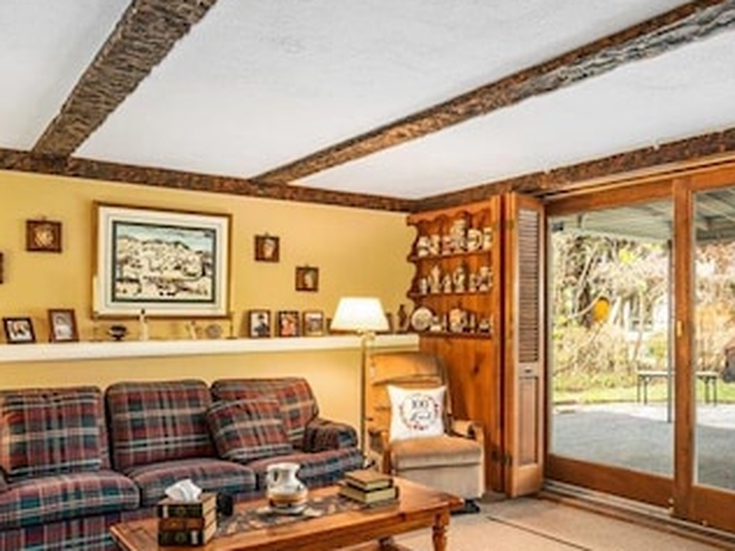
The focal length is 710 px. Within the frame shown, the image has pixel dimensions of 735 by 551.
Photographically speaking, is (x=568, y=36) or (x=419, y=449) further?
(x=419, y=449)

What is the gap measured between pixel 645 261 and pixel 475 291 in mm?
1375

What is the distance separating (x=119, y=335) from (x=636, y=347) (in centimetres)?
354

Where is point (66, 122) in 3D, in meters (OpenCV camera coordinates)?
(-1.47, -0.75, 3.77)

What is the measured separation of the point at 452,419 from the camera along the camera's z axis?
17.6ft

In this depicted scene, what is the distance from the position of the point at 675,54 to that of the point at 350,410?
3906 mm

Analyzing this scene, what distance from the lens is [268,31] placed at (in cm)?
270

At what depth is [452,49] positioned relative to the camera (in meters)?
2.81

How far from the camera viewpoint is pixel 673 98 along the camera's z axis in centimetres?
328

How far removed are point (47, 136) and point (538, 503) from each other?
12.7 ft

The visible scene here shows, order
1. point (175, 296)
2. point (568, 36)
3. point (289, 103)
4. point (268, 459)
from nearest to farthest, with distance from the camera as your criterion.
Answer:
point (568, 36) → point (289, 103) → point (268, 459) → point (175, 296)

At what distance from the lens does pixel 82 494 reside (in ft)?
12.0

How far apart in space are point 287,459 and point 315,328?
5.22 ft

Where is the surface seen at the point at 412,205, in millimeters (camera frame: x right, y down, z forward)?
(419, -607, 6296)

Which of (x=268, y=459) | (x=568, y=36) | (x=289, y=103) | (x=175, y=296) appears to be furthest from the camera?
(x=175, y=296)

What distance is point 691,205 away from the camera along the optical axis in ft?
14.1

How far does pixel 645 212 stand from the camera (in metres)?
4.76

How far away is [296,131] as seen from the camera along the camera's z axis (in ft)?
13.4

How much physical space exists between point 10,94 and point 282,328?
259 cm

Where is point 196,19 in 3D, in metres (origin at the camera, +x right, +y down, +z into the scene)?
(-0.55, -0.84, 2.47)

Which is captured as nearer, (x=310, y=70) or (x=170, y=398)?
(x=310, y=70)

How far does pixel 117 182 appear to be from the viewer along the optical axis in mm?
5050

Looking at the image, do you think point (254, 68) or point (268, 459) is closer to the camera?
point (254, 68)
